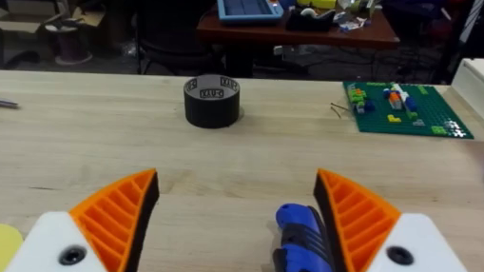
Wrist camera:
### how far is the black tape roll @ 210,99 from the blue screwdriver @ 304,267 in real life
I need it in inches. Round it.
Roughly 11 in.

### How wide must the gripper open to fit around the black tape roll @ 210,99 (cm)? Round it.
About 8 cm across.

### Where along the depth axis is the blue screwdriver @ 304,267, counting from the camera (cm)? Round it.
Looks like 28 cm.

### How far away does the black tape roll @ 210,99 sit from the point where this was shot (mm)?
That's 496 mm.

